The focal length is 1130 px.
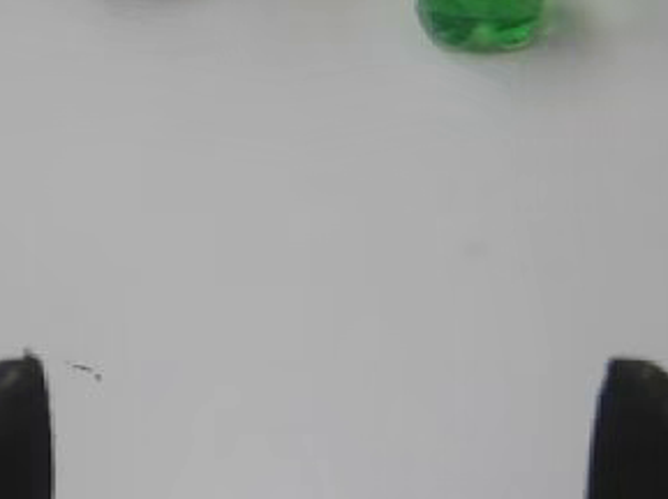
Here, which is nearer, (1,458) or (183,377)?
(1,458)

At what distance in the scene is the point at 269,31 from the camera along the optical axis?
492 millimetres

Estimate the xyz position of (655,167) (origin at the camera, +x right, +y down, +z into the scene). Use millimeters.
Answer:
(123, -32, 441)

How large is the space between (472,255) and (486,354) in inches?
1.66

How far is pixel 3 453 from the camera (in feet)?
0.337

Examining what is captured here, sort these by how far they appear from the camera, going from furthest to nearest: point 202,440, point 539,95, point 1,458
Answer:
point 539,95, point 202,440, point 1,458

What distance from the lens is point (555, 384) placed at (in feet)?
1.250

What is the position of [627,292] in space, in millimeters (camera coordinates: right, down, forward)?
(102, 14, 404)

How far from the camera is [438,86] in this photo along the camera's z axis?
1.540ft

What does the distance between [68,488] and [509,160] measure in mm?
204

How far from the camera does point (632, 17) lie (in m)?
0.496

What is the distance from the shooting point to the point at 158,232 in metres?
0.422

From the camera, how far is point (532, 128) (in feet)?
1.489

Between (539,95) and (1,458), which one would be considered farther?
(539,95)

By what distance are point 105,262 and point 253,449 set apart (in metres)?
0.094

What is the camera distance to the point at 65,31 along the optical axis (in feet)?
1.618

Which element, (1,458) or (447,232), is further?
(447,232)

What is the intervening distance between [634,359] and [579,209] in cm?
6.6

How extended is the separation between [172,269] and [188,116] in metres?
0.078

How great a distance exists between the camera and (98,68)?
1.568 feet

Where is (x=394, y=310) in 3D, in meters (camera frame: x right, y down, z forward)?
(0.021, 0.021, 0.399)

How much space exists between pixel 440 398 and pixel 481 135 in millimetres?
122

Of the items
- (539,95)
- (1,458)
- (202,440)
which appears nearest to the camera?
(1,458)
